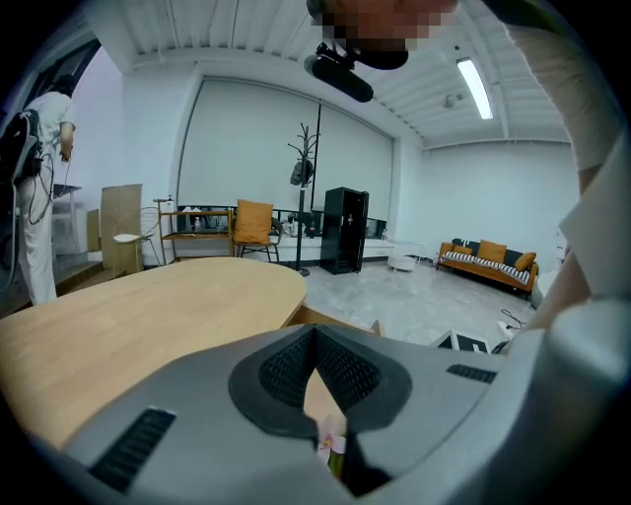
camera depth of the orange chair at x=254, y=221 (m) = 1.43
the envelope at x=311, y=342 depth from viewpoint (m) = not in frame
sensor-to-point at x=209, y=278 distance (m) = 0.37
d(the point at x=367, y=282, the point at x=396, y=153) (m) = 2.66
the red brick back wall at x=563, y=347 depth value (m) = not in view
